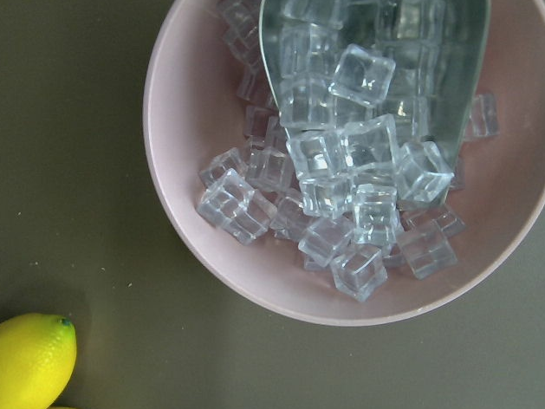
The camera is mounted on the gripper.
the pink ice bowl at pixel (x=192, y=126) depth value	9.2 inches
the spot at pixel (x=375, y=88) or the spot at pixel (x=308, y=207) in front	The spot at pixel (x=375, y=88)
measured depth of the spot at pixel (x=384, y=176)	8.0 inches
